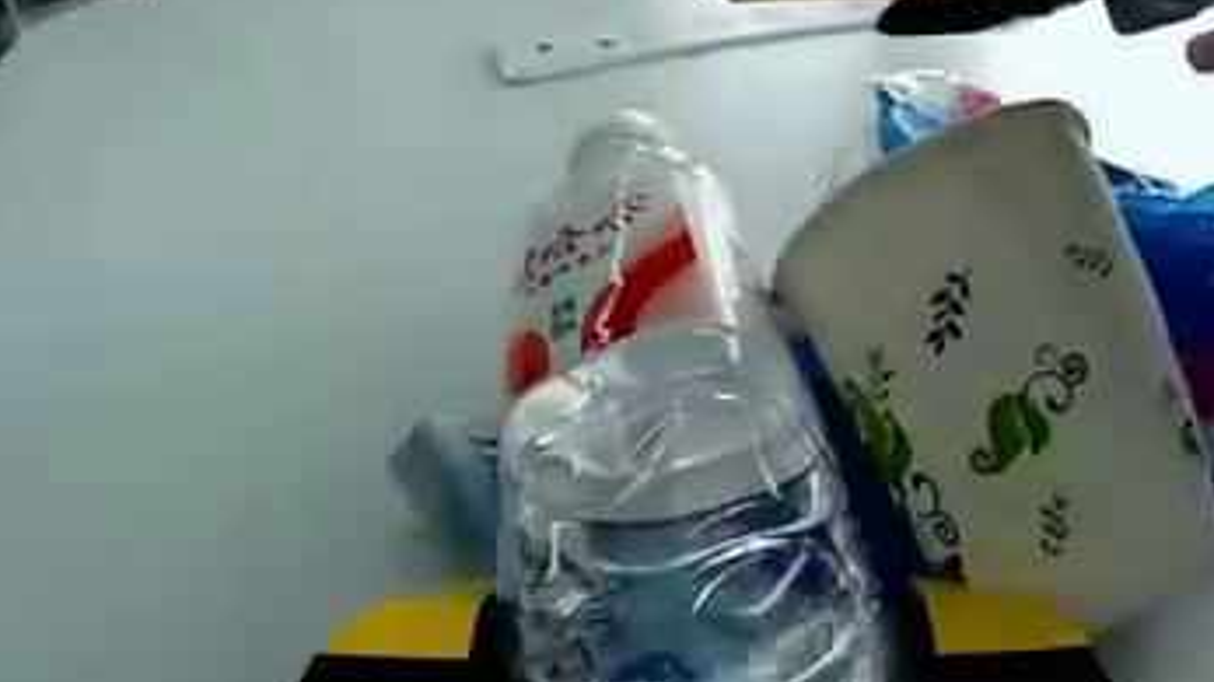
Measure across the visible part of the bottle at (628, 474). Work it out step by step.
Physical size: about 5.3 cm
Edge pixels: (500, 500), (823, 435)
Size in pixels = sqrt((823 - 500)^2 + (500 - 435)^2) = 329 px
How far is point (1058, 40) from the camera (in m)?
0.454
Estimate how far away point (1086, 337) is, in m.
0.100
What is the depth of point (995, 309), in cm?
10.4
